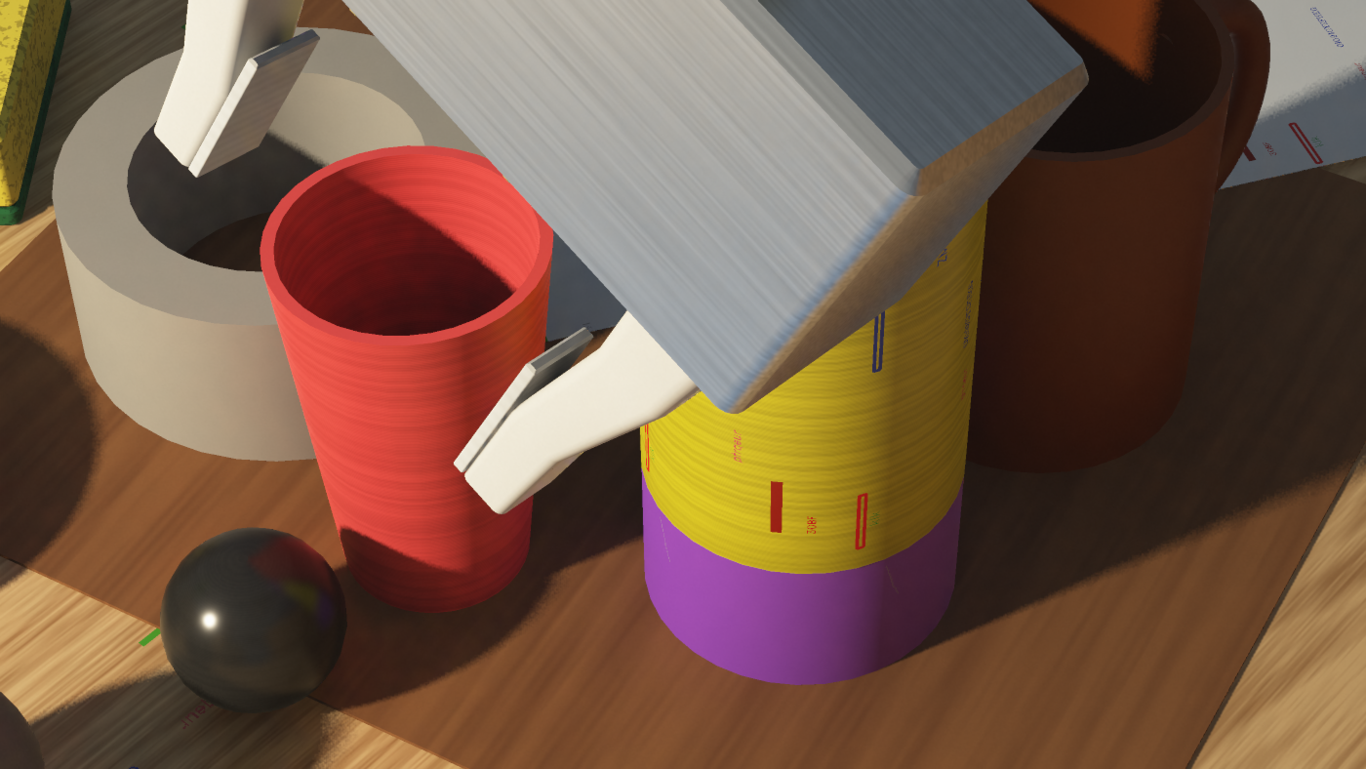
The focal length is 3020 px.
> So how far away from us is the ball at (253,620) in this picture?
676mm, roughly.
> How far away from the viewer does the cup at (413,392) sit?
Close to 660mm.
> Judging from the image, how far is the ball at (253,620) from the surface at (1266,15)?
approx 373mm
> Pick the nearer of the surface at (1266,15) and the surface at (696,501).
The surface at (696,501), by the look of it.
